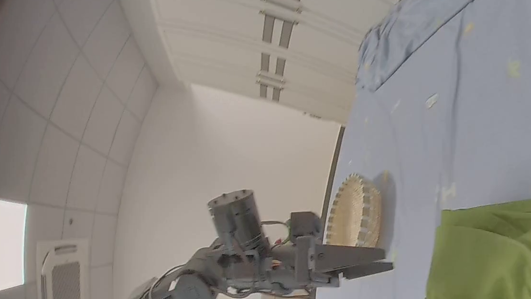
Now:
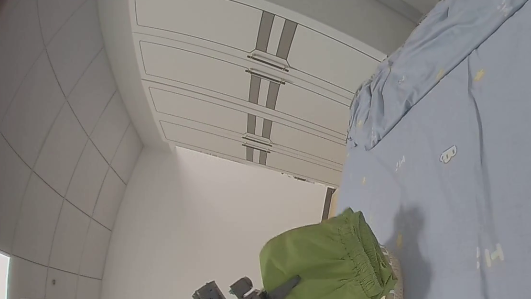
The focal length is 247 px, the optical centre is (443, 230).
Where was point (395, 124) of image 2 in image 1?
[396, 69]
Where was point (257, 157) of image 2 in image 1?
[270, 94]
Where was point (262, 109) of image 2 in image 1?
[275, 48]
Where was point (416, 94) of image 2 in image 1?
[415, 41]
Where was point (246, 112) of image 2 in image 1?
[260, 51]
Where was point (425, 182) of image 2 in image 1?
[410, 125]
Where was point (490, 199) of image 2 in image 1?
[453, 144]
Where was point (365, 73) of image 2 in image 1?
[379, 15]
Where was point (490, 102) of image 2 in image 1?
[471, 55]
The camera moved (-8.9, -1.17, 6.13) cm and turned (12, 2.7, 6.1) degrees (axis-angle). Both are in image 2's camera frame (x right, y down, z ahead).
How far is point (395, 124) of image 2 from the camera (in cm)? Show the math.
In image 1: (396, 69)
Lens distortion: too large to triangulate
Estimated depth ≈ 78.8 cm
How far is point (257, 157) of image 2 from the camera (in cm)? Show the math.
In image 1: (270, 94)
Lens distortion: too large to triangulate
Estimated depth ≈ 178.0 cm
